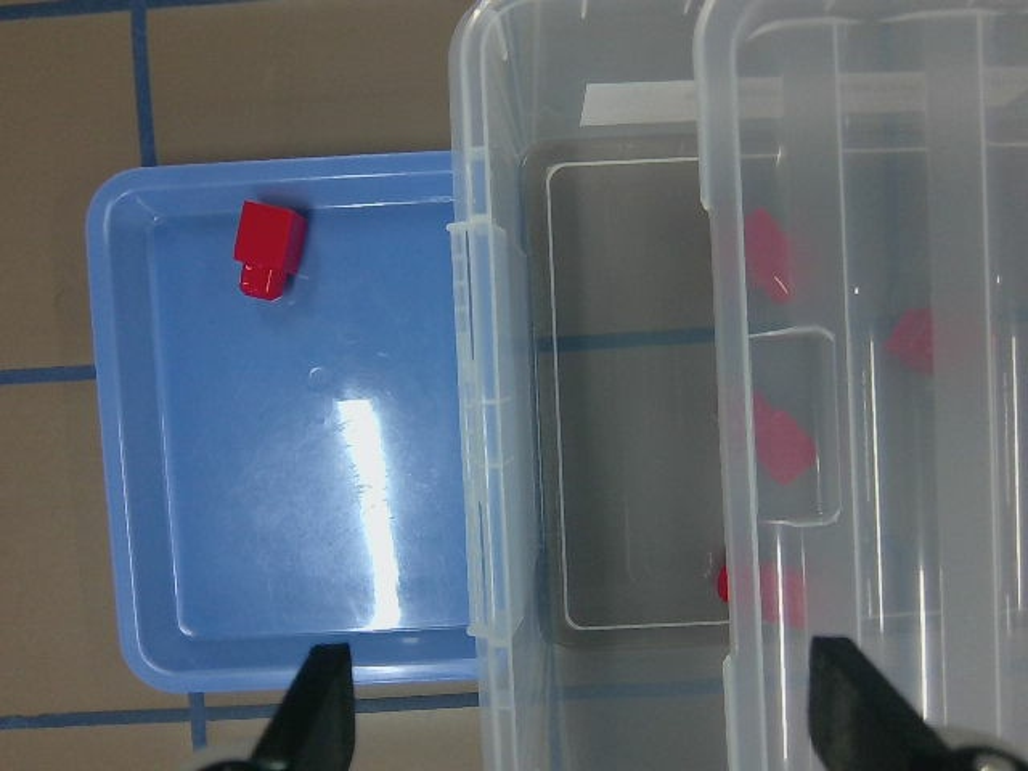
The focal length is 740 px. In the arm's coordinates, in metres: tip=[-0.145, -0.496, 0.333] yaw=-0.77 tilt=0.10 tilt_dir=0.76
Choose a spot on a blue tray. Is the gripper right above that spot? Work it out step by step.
Blue tray: pixel (283, 432)
Going straight down, the gripper lands at: (540, 467)
Gap right in the picture ≈ -0.171 m
Gap up in the picture ≈ 0.027 m
Picture right, in the arm's axes = (cos(yaw), sin(yaw)) = (cos(-0.77), sin(-0.77)) = (0.718, -0.696)
Picture up, in the arm's axes = (-sin(yaw), cos(yaw)) = (0.696, 0.718)
Move = gap right * picture right + gap up * picture up = -0.171 * (0.718, -0.696) + 0.027 * (0.696, 0.718) = (-0.104, 0.138) m
Goal = tip + move = (-0.145, -0.496) + (-0.104, 0.138) = (-0.249, -0.358) m
Length of the move = sqrt((-0.104)^2 + 0.138^2) = 0.173 m
Lined up (within 0.02 m)? 0.173 >= 0.02, so no
